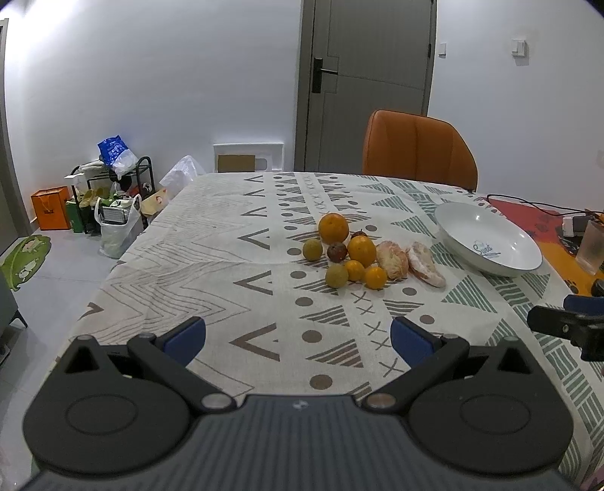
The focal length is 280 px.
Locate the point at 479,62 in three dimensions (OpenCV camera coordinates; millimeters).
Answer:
(955, -1011, 1004)

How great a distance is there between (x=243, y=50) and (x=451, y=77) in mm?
1294

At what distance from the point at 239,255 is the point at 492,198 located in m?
0.722

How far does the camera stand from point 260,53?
141.1 cm

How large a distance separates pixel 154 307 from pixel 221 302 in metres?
0.074

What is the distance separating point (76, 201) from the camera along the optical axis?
1.587 m

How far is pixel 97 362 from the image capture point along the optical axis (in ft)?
0.207

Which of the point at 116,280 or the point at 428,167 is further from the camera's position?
the point at 428,167

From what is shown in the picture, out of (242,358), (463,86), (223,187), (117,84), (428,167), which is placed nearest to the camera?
(242,358)

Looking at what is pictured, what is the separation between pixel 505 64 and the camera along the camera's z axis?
0.822m

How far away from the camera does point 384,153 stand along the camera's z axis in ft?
2.701

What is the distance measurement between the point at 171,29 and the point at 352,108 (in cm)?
132.8

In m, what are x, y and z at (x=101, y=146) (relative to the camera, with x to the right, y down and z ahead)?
(-1.295, -0.689, 1.400)

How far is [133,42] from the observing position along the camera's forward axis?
122.4cm

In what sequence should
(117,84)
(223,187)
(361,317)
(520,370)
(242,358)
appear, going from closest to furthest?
1. (520,370)
2. (242,358)
3. (361,317)
4. (223,187)
5. (117,84)

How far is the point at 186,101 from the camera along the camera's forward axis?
60.20 inches

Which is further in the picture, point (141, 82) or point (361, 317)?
point (141, 82)

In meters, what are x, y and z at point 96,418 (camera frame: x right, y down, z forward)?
(-0.046, 0.038, 0.043)

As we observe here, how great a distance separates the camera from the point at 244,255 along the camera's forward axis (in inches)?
13.94

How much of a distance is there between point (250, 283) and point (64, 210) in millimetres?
2331

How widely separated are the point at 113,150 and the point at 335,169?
1.532 m

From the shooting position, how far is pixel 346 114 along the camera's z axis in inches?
65.15

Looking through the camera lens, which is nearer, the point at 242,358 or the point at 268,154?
the point at 242,358
